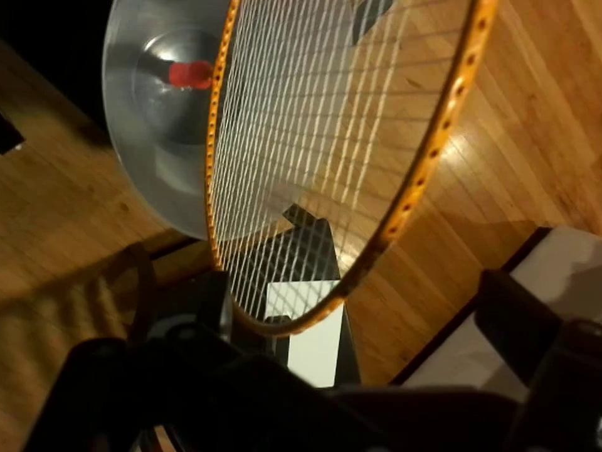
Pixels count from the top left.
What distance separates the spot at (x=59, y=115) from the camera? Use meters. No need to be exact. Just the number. 1.2
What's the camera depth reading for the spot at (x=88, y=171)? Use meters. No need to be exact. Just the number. 1.3
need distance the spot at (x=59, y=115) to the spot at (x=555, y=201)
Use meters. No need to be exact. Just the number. 1.8
